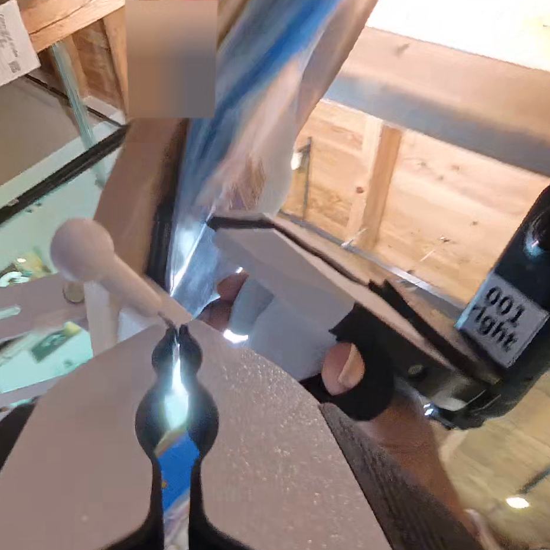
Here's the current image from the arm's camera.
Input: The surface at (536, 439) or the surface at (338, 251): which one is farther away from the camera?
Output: Farther: the surface at (536, 439)
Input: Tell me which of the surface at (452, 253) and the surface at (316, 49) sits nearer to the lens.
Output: The nearer one is the surface at (316, 49).
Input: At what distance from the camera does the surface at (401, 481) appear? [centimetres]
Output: About 8cm.
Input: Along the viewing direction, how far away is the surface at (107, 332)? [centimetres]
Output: It's about 15cm away.
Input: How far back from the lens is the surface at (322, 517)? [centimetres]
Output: It's roughly 7cm from the lens.
